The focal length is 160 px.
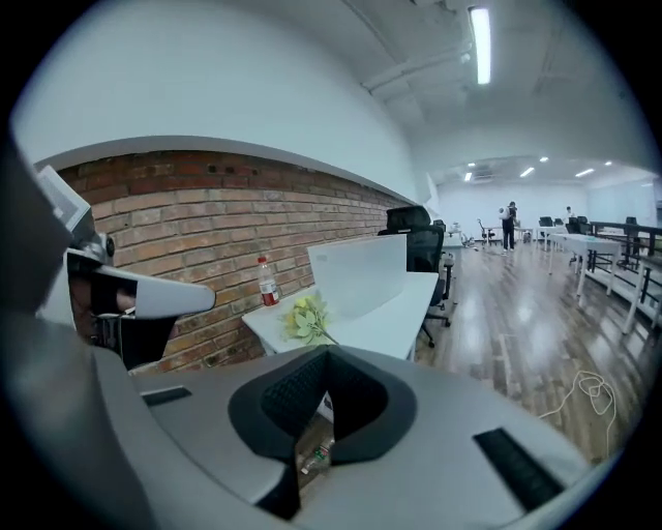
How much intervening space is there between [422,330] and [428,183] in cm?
252.0

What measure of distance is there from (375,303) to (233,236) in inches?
23.75

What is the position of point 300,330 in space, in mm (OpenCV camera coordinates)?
(-80, 174, 378)

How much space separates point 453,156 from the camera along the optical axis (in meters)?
1.939

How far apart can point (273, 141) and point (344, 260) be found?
0.579 m

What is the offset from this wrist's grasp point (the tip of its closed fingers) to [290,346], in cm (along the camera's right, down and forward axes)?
(-10.1, 16.3, 26.3)

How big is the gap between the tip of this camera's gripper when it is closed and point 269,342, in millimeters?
376

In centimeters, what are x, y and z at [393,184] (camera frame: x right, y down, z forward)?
(66.4, -84.1, 151.7)

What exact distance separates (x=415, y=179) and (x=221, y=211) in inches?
116.96

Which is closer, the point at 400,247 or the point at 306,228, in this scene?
the point at 400,247

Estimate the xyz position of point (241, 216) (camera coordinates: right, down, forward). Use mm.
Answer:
(-379, -193, 588)

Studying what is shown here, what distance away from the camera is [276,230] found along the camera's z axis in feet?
2.342

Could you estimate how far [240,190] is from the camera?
0.578 m

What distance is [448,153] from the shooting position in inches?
77.55

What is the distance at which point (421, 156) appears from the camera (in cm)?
227.1

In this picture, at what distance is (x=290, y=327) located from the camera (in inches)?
16.38

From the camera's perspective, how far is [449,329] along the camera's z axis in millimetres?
1223

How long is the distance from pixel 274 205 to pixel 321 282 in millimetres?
440

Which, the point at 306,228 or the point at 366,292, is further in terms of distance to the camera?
the point at 306,228

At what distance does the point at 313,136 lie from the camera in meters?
0.689

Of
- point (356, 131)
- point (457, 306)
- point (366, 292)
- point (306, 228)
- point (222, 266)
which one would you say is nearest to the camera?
point (366, 292)

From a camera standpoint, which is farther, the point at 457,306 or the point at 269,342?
the point at 457,306

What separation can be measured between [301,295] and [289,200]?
48.8cm

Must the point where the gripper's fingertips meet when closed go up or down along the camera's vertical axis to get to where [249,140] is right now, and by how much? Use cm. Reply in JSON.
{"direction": "up", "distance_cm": 51.6}

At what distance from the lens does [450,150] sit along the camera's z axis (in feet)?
6.310

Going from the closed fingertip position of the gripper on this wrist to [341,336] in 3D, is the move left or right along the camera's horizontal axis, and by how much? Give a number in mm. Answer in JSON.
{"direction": "right", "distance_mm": 34}

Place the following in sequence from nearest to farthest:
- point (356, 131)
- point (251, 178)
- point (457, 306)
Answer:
1. point (251, 178)
2. point (356, 131)
3. point (457, 306)
